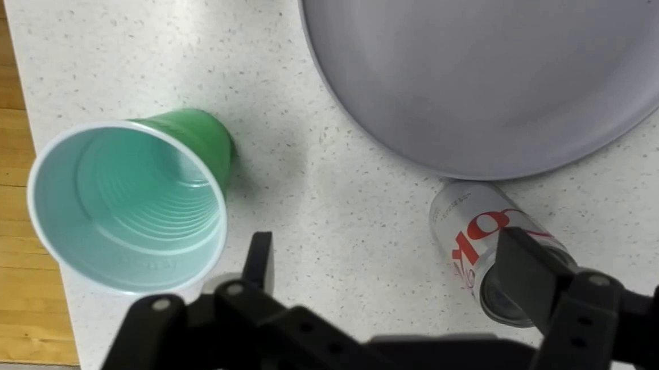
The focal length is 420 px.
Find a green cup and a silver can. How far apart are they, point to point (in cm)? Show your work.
Green cup: pixel (130, 176), depth: about 25.1 cm
Silver can: pixel (474, 210), depth: about 26.8 cm
Difference in the image plane: about 21.5 cm
Depth difference = 26.8 - 25.1 = 1.7 cm
Distance = sqrt(difference in the image plane^2 + depth difference^2) = sqrt(21.5^2 + 1.7^2) = 21.6 cm
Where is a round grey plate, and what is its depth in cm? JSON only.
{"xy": [494, 86], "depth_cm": 27.6}
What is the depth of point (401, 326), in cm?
35.7
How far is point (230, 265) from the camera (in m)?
0.34
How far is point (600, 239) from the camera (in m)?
0.32
